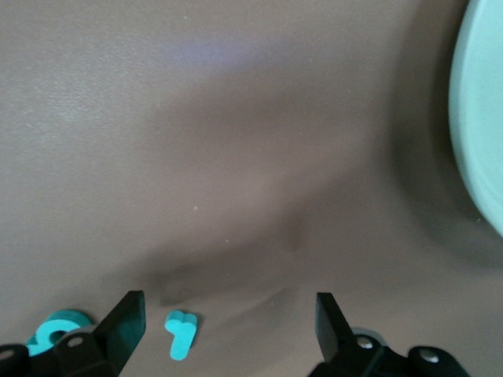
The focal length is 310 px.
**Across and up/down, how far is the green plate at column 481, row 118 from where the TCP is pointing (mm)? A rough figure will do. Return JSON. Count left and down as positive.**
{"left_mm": -117, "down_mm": -95}

